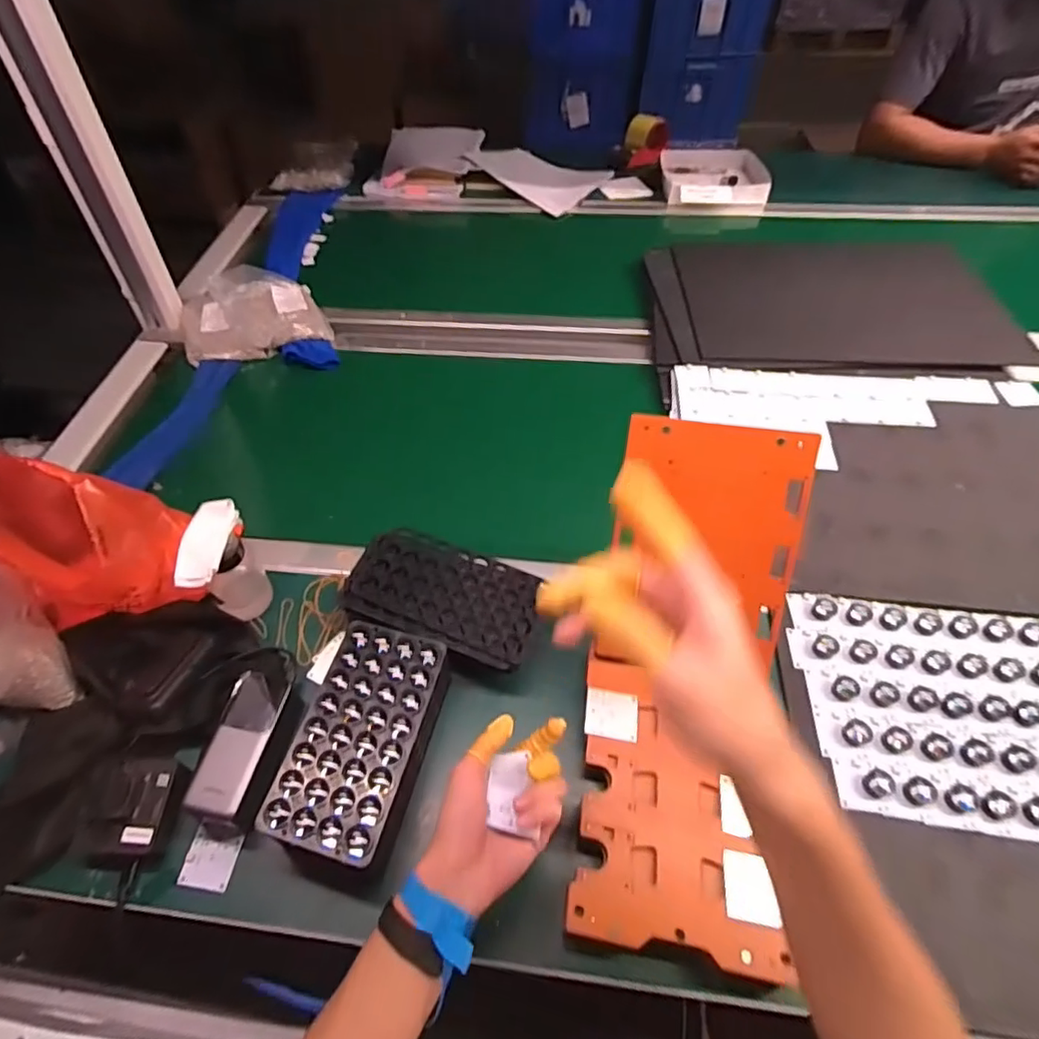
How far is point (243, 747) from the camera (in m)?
0.537
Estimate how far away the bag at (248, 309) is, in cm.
103.1
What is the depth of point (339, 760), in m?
0.513
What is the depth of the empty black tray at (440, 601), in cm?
63.0
